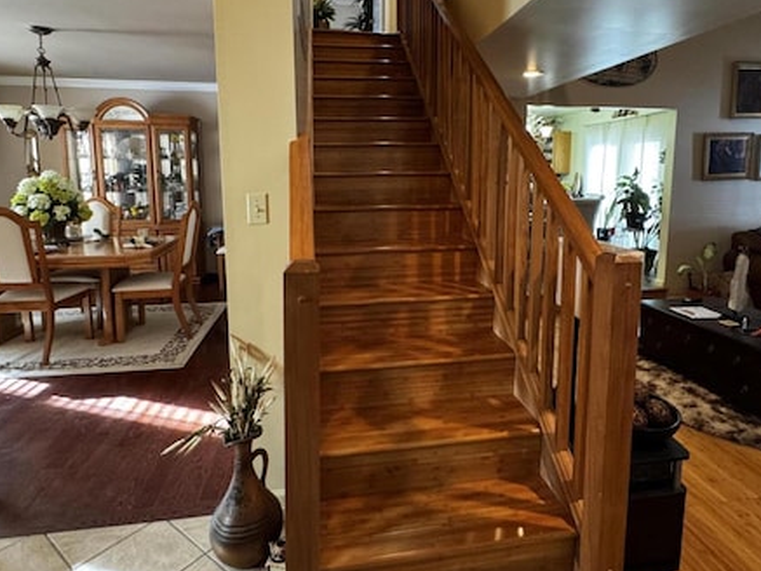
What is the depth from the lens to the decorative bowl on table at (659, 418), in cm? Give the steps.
Edges: (647, 390), (647, 448)
True size across the line of sight ≈ 19.5 cm
Size in pixels = 448 - 390 = 58 px
Focal length ≈ 490 px
Depth = focal length * true size / size in pixels = 490 * 19.5 / 58 = 164.7 cm
